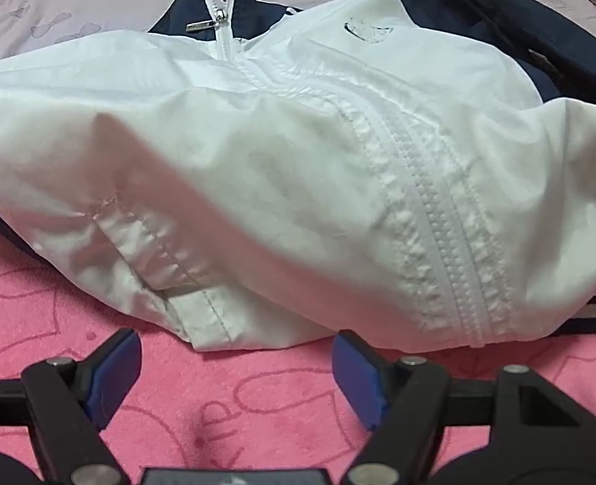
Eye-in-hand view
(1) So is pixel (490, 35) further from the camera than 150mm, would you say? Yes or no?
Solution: yes
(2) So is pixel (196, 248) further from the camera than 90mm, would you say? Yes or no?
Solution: yes
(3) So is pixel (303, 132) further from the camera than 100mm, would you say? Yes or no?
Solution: yes
